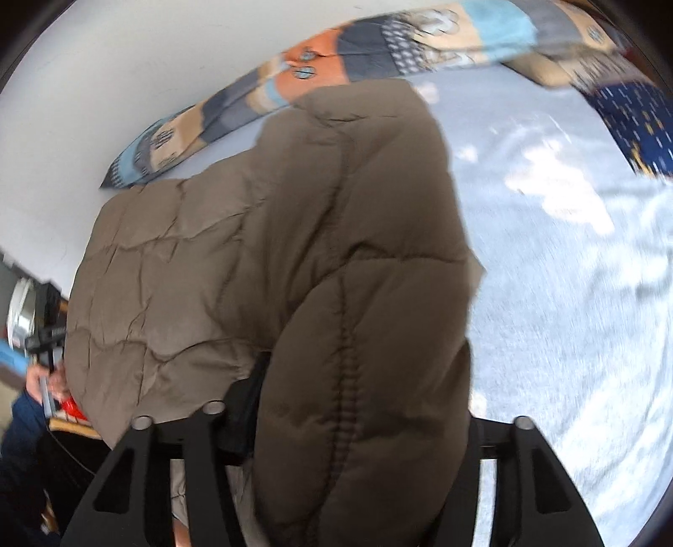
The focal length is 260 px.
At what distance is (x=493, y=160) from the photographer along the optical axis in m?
0.20

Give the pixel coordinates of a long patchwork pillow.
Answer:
[379,46]

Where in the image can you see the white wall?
[126,67]

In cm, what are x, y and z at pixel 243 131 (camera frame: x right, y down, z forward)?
(-22.4, -39.8, 53.7)

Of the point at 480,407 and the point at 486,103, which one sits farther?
the point at 486,103

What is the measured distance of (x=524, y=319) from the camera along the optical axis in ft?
0.44

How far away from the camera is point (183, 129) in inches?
22.13

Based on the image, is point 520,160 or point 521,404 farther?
point 520,160

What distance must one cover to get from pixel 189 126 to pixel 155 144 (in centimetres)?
17.9

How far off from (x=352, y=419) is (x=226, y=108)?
2.341 ft

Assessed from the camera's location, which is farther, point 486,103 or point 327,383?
point 486,103

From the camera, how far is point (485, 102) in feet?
0.84

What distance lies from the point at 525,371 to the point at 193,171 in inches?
29.80

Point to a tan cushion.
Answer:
(543,70)

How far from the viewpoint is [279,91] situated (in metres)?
0.44

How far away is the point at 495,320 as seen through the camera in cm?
14.5

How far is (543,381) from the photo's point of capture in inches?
4.43

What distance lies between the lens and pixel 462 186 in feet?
0.67

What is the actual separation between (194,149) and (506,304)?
0.81m

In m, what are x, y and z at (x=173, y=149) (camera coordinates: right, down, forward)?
(-0.488, -0.431, 0.598)
